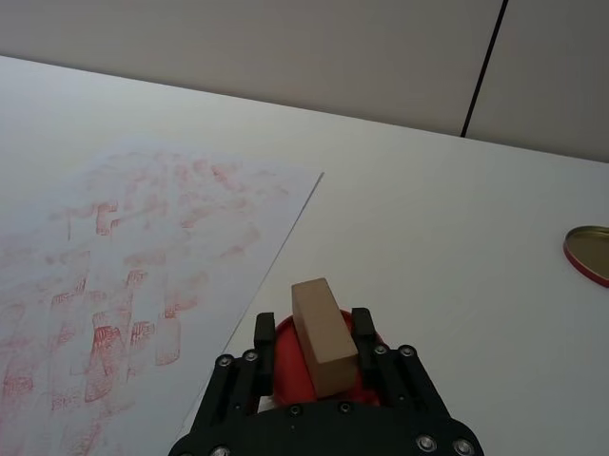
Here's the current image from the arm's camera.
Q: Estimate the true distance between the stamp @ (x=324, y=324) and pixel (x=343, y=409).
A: 4.8 cm
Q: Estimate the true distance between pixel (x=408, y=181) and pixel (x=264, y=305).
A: 17.3 cm
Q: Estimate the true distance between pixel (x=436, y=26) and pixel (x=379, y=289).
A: 26.4 cm
